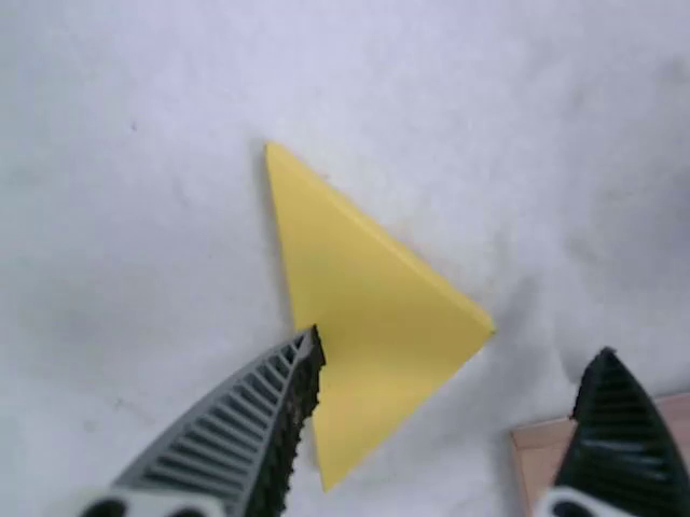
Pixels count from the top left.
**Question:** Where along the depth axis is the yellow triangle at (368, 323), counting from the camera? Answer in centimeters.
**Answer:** 12.6 cm from the camera.

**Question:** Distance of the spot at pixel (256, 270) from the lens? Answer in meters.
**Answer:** About 0.125 m.

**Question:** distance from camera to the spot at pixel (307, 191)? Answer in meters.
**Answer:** Somewhere near 0.112 m.

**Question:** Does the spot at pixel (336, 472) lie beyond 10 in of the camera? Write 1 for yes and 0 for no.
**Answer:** 0

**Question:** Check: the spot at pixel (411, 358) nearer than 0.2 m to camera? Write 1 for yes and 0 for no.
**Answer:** 1

